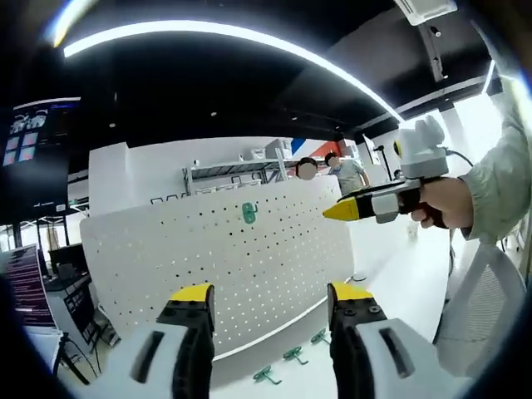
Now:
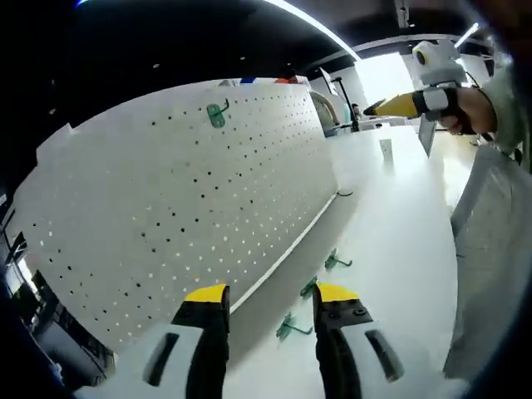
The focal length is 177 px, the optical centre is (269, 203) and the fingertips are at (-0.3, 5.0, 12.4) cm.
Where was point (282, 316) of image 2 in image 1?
[263, 367]
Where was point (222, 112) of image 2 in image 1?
[254, 210]
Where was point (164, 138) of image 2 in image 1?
[206, 225]
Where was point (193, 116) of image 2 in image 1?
[230, 212]
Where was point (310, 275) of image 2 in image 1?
[296, 345]
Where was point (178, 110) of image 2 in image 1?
[220, 206]
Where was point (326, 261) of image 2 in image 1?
[313, 337]
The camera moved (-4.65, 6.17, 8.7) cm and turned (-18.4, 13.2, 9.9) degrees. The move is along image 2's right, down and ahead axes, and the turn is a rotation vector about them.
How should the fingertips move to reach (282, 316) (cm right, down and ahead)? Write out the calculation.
In image 1: (263, 367)
Lens distortion: too large to triangulate
Depth ≈ 23.8 cm
Right of the camera ≈ 2.1 cm
Down from the camera ≈ 17.9 cm
From the fingertips = (right, down, depth) − fingertips = (2.1, 17.9, 23.8) − (-0.3, 5.0, 12.4) = (2.4, 12.9, 11.4) cm
Between the fingers? no
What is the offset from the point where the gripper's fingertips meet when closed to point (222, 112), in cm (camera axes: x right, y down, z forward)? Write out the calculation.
In image 1: (254, 210)
Lens distortion: too large to triangulate
Depth ≈ 25.8 cm
Right of the camera ≈ -7.8 cm
Down from the camera ≈ -15.0 cm
From the fingertips = (right, down, depth) − fingertips = (-7.8, -15.0, 25.8) − (-0.3, 5.0, 12.4) = (-7.5, -20.0, 13.4) cm
Between the fingers? no
